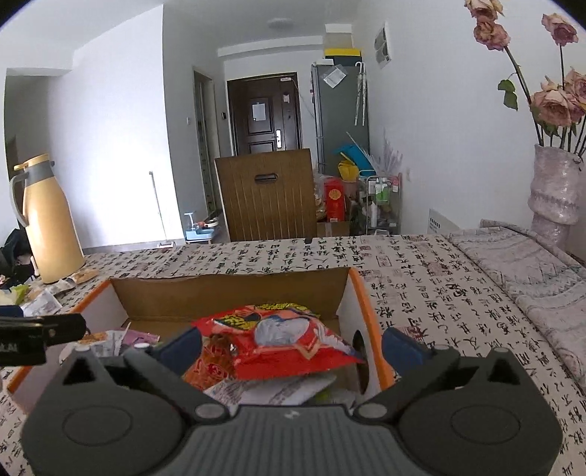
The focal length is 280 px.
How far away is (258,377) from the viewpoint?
0.15m

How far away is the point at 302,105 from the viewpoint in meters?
4.24

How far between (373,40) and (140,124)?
2.36m

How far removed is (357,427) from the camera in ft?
0.15

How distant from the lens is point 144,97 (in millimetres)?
2243

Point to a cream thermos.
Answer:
[50, 223]

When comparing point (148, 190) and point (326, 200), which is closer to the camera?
point (326, 200)

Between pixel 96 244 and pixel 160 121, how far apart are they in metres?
1.73

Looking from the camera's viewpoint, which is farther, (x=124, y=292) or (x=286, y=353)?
(x=124, y=292)

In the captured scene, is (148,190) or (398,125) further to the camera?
(148,190)

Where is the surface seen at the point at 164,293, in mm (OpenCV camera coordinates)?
(-166, 69, 326)

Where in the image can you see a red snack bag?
(277, 342)

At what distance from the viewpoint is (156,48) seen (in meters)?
2.06

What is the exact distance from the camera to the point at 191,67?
9.263ft

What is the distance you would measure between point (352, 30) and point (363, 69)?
0.88 metres

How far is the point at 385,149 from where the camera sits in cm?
218.5

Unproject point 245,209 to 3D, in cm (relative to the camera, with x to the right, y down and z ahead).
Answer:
(-19.1, -11.4, 109.7)

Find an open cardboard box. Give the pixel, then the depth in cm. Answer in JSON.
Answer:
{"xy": [232, 290], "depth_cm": 31.9}

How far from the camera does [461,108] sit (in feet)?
2.99

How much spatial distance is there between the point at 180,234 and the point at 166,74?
5.700 feet

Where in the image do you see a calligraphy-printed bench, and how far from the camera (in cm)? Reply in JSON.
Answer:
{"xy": [422, 279], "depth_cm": 39.7}
